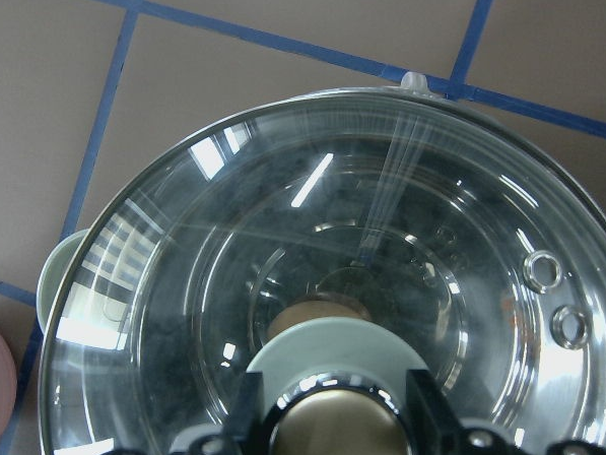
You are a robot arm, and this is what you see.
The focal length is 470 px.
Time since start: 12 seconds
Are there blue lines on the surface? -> Yes, blue lines cross the brownish surface.
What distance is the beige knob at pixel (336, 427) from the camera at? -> ~13.0 cm
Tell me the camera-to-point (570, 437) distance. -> ~20.2 cm
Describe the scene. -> A large, round, clear lid fills most of the view, with a beige knob at the bottom between dark gripper parts. Pale green, rounded items are visible through it and beside it. The surface behind is brownish and crossed by blue lines.
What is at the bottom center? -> A beige knob
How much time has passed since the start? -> 12 seconds have passed since the start.
